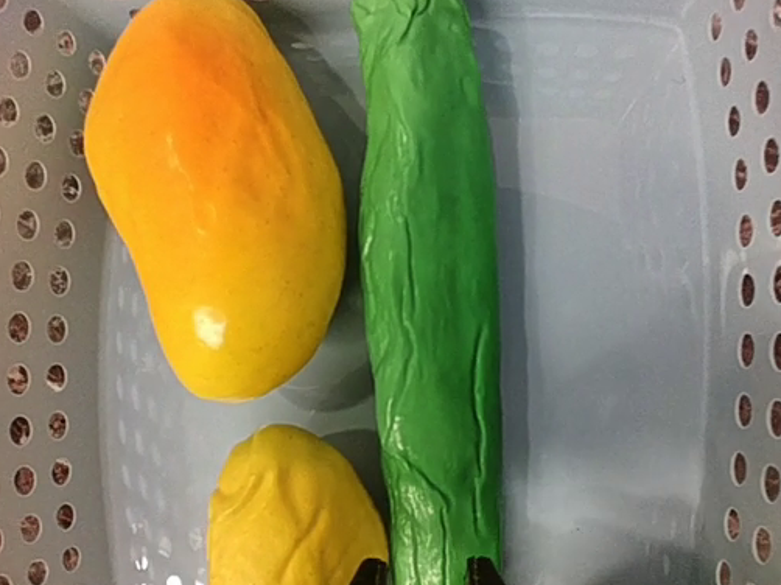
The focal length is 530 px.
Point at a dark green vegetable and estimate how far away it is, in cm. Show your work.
Pixel: (428, 189)
Edges: (367, 327), (498, 323)
Size in pixels = √((498 - 367)² + (327 - 323)²) = 131 px
Actual size ≈ 3.0 cm
Depth = focal length × actual size / size in pixels = 530 × 3.0 / 131 = 12.1 cm
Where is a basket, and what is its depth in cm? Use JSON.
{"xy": [714, 165], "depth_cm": 13.2}
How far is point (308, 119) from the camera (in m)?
0.128
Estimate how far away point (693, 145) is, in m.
0.139
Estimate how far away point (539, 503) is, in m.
0.139
